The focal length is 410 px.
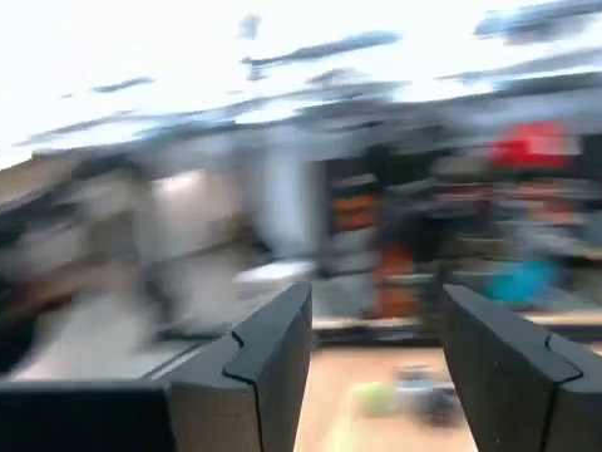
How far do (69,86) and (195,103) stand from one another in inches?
36.51

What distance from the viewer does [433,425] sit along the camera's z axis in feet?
1.566

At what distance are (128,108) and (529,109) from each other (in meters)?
2.957

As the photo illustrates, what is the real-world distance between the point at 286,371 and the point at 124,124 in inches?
136.39

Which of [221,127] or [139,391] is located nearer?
[139,391]

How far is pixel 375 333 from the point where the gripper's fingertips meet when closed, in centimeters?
68.3

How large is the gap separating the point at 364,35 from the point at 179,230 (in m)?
2.011

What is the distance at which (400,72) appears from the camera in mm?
2928

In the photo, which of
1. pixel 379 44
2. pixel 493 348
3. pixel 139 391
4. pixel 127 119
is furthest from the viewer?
pixel 127 119

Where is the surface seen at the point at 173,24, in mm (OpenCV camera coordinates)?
(-929, -1482, 3063)

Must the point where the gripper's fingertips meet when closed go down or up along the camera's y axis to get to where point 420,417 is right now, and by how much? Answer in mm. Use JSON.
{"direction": "down", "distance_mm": 221}

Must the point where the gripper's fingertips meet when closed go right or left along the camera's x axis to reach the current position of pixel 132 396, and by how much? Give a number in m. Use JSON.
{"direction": "left", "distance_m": 0.034}

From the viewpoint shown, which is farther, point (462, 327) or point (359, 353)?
point (359, 353)

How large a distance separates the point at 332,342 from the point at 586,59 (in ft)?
10.107

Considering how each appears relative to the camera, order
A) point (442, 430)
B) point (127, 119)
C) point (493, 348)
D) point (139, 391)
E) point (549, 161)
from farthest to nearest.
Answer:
point (127, 119), point (549, 161), point (442, 430), point (493, 348), point (139, 391)

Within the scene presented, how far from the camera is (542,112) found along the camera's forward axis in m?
2.776

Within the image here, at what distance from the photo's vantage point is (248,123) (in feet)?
10.156

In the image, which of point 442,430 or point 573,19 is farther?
point 573,19

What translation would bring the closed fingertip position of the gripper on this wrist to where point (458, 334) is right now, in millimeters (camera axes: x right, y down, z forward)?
(15, 5, -21)

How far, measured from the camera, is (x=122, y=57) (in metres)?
3.112

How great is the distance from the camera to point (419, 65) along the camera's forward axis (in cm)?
290.4

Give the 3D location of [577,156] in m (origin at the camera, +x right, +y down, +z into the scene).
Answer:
(1.952, -0.492, 2.697)

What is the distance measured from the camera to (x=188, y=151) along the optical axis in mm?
3174

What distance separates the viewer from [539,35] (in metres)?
2.736

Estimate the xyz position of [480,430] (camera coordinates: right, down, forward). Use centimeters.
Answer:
(3.6, 4.1, 7.8)

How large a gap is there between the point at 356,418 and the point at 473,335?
486mm

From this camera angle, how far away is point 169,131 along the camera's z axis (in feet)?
10.405
